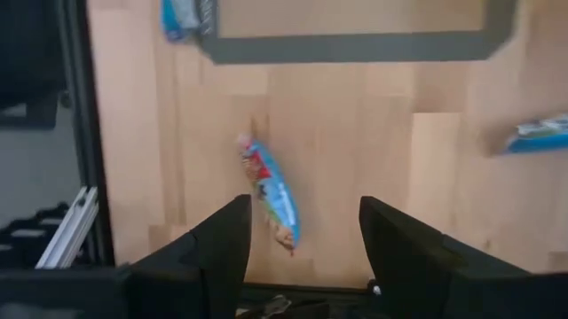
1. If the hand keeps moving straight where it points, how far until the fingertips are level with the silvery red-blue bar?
Roughly 0.179 m
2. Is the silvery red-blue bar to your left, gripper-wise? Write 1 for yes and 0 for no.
1
